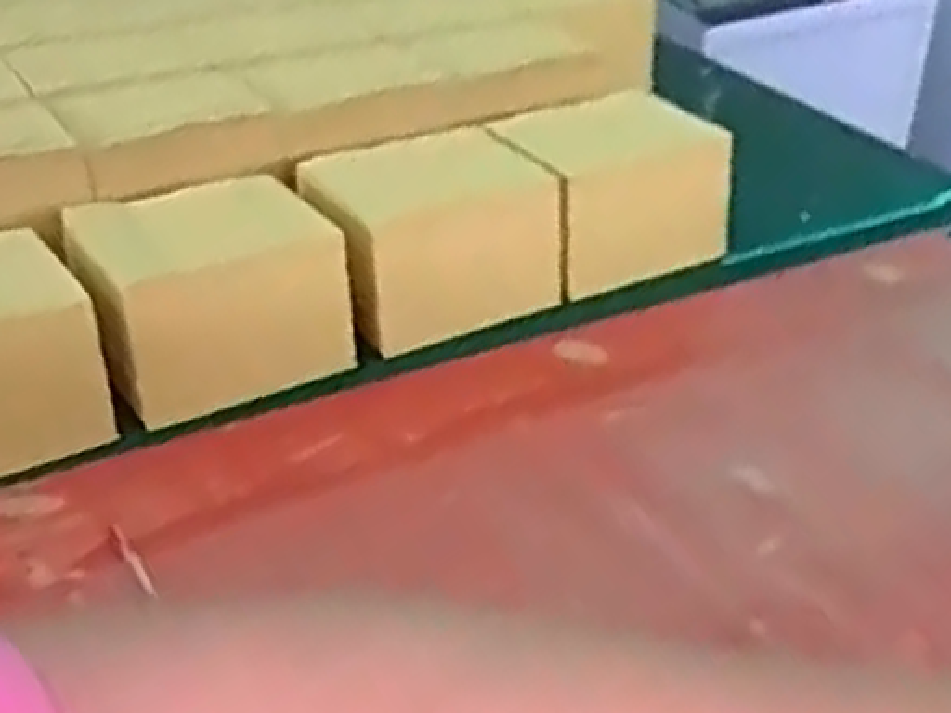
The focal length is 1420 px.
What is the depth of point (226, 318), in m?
0.931
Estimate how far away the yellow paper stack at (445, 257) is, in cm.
106.6
